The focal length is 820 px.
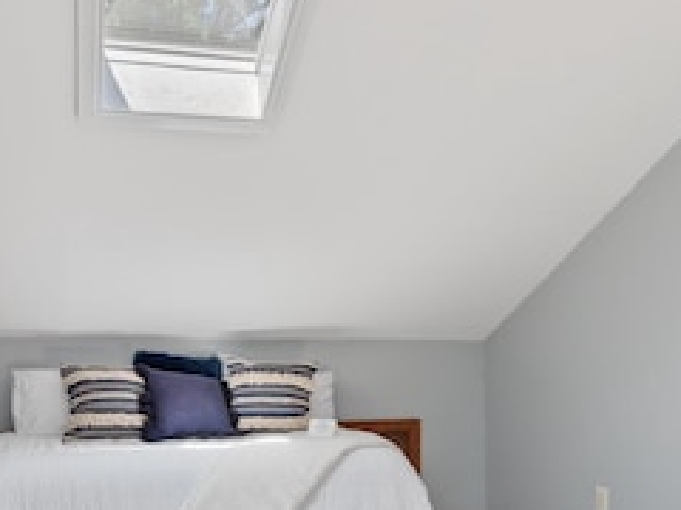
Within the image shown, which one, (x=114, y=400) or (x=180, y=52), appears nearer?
(x=180, y=52)

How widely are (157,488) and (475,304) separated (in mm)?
1973

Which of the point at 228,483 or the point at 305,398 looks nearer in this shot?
the point at 228,483

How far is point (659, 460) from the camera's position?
318 centimetres

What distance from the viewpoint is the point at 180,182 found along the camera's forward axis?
3.11 meters

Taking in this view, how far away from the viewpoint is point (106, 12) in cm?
260

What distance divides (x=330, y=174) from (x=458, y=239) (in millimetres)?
757

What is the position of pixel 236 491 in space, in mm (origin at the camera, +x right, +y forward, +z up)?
(-394, 2958, -893)

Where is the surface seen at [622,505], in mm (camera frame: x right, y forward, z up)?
(1159, 3357, -1048)

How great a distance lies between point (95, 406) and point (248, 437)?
2.25 feet

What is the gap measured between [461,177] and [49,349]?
2074 mm

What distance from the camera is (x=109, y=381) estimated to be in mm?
3504

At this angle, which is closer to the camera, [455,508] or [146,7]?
[146,7]

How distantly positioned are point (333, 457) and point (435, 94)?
4.55ft

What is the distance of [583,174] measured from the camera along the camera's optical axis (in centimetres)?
341

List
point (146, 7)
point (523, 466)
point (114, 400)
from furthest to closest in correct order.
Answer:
1. point (523, 466)
2. point (114, 400)
3. point (146, 7)

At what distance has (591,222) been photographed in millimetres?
3676

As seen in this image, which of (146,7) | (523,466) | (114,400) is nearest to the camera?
(146,7)

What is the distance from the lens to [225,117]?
291cm

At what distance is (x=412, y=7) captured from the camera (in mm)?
2635

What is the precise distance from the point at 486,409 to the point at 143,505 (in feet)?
7.39

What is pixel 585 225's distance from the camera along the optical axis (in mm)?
3691

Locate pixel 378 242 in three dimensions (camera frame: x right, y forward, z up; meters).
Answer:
(0.15, 3.57, 0.04)
